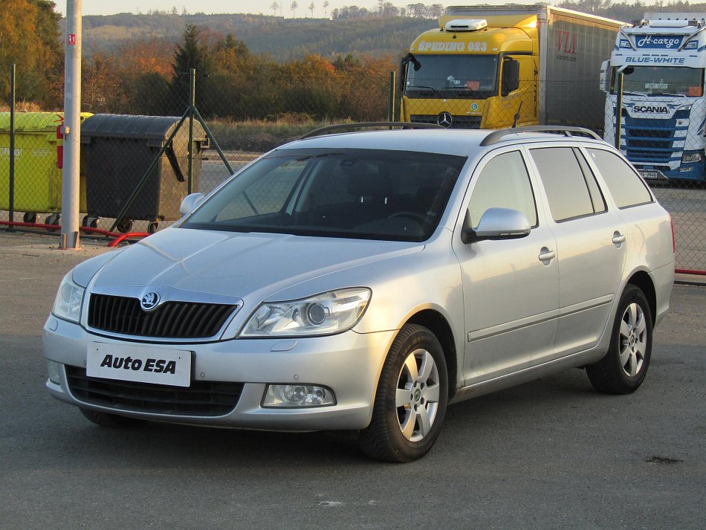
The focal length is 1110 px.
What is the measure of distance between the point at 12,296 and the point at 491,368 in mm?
5484

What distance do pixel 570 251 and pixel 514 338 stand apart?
29.2 inches

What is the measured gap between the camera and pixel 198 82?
4522cm

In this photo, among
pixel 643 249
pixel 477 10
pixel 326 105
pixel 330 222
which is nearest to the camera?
pixel 330 222

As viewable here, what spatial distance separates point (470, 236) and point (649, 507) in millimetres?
1636

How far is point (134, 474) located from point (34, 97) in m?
51.8

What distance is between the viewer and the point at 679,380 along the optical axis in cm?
722

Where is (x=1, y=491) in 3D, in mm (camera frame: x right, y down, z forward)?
(-1447, 934, 4562)

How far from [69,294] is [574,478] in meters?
2.50

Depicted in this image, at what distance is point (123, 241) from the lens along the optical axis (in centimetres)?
1401

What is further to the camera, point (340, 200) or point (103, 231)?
point (103, 231)

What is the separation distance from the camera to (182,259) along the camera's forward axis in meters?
5.20

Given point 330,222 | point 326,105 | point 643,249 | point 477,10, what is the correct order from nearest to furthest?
point 330,222 → point 643,249 → point 477,10 → point 326,105

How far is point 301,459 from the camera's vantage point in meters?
5.17

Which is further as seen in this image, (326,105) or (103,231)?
(326,105)

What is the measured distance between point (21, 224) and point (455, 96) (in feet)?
38.6

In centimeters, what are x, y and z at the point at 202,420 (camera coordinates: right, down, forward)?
(-65, 67, 477)

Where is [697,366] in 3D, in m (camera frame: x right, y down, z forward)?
(2.37, 0.70, 7.61)

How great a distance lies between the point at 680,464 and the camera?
17.3 feet

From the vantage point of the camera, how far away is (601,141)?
7238mm

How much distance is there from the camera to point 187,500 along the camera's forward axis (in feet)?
14.7

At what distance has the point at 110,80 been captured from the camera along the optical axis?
51.3 m

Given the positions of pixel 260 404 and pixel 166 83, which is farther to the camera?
pixel 166 83
